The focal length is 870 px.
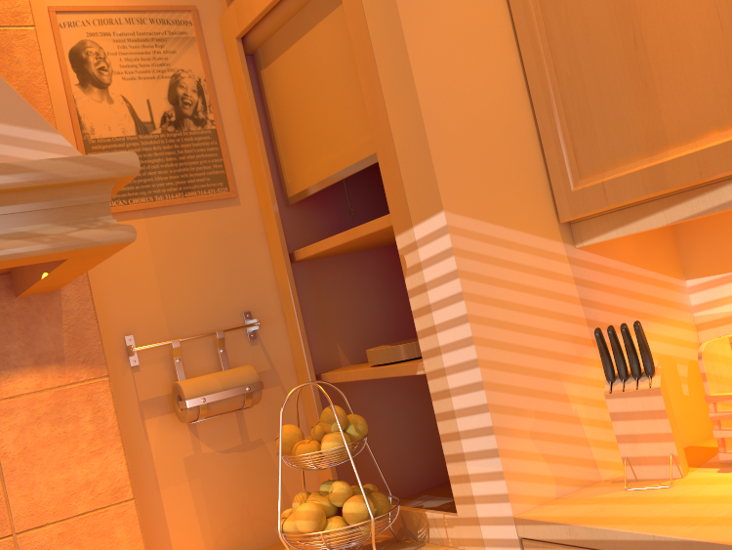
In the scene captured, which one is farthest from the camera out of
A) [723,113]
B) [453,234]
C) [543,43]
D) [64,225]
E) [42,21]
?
[42,21]

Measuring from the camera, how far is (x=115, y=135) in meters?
1.99

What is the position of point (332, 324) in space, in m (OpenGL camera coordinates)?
(-0.09, -0.13, -2.22)

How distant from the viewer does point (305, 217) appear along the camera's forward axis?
2.23m

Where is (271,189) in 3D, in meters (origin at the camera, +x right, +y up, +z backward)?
(-0.23, 0.21, -2.12)

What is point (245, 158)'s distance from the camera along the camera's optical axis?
2.16 meters

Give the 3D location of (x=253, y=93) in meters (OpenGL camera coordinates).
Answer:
(-0.29, 0.46, -2.20)

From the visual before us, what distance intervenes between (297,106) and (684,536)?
1.28m

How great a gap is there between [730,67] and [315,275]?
113 centimetres

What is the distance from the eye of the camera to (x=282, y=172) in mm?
2172

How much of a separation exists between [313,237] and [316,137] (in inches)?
12.3

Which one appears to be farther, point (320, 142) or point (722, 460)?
point (320, 142)

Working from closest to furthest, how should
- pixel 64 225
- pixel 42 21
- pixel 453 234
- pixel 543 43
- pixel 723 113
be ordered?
pixel 64 225
pixel 723 113
pixel 453 234
pixel 543 43
pixel 42 21

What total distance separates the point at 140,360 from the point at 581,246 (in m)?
0.99

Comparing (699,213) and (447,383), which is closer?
(699,213)

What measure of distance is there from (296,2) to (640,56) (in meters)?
0.80

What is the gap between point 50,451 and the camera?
5.46ft

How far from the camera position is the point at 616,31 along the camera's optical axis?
5.07 ft

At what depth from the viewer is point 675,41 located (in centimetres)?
145

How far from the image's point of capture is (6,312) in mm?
1661

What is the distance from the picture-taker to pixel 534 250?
5.49ft

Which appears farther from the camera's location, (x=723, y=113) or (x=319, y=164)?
(x=319, y=164)

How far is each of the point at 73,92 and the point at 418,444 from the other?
1.23 m
